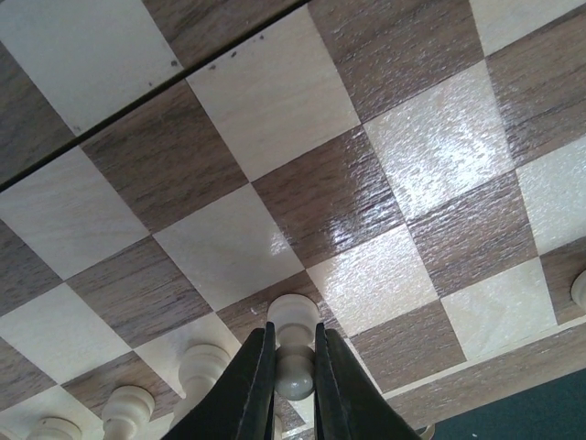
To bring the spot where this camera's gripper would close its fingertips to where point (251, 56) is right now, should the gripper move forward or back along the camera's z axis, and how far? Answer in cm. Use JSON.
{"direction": "back", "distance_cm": 1.8}

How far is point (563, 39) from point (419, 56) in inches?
1.26

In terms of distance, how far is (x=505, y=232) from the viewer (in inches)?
3.91

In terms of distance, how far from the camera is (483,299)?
0.359ft

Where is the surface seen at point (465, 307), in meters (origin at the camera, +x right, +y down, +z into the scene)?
(0.053, 0.026, 0.111)

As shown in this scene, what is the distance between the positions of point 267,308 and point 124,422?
0.058 metres

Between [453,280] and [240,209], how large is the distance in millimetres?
66

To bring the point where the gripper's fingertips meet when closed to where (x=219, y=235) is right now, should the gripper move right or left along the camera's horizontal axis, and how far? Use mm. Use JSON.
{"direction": "left", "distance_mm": 21}

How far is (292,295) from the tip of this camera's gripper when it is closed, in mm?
15

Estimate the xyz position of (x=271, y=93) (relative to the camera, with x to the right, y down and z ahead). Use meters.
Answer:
(-0.005, -0.029, 0.081)

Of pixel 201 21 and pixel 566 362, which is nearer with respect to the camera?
pixel 201 21

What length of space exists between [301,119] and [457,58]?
0.122ft

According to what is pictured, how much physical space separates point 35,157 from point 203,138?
0.135 feet

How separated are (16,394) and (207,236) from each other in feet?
0.298

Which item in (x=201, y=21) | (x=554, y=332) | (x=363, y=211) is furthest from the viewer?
(x=554, y=332)

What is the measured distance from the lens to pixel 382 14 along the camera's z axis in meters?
0.075

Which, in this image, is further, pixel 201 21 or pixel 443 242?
pixel 443 242

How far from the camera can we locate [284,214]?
0.310ft

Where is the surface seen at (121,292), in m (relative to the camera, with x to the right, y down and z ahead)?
(-0.050, 0.020, 0.103)

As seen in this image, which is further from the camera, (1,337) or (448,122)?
(1,337)

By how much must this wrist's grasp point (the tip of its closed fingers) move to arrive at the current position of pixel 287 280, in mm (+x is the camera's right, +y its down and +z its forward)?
(-3, -16, 8)

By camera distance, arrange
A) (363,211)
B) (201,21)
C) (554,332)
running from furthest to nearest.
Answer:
(554,332) → (363,211) → (201,21)

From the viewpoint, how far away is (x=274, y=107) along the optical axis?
83 millimetres

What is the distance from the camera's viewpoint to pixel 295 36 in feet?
0.251

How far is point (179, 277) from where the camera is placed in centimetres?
10.2

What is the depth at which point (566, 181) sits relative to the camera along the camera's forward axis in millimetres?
94

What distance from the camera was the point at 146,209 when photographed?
92 millimetres
